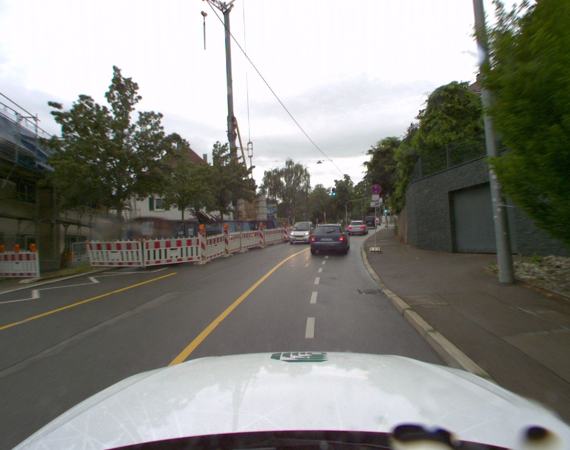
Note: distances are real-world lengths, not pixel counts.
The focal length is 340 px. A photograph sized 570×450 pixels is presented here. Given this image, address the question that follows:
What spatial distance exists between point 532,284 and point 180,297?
22.8 feet

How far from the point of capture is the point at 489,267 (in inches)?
317

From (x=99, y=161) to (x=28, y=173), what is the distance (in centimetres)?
357

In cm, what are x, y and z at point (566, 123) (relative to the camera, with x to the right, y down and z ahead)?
(376, -132, 444)

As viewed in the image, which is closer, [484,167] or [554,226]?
[554,226]

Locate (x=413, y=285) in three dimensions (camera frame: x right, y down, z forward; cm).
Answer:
(280, 129, 739)

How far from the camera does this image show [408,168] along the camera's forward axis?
57.4 feet

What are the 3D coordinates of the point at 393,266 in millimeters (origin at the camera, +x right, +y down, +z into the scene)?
(3306, 1231, 10302)

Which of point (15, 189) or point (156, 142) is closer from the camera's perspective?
point (156, 142)

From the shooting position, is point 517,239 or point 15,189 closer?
point 517,239

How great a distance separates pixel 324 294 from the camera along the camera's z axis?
726cm

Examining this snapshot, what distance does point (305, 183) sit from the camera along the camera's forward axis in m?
56.8

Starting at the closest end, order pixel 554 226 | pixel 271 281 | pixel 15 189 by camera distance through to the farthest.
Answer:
pixel 554 226 < pixel 271 281 < pixel 15 189

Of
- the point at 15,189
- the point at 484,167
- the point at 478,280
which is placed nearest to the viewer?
the point at 484,167

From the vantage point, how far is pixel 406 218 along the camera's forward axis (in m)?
18.9

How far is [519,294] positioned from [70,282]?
11292 mm

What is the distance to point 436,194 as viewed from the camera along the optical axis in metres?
13.5

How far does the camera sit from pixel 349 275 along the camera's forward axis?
9748mm

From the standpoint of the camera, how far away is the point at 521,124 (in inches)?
205

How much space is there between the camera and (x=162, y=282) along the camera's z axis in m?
9.30

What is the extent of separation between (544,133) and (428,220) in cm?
924

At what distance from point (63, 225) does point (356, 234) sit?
79.5 feet

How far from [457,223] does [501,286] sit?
6831 millimetres
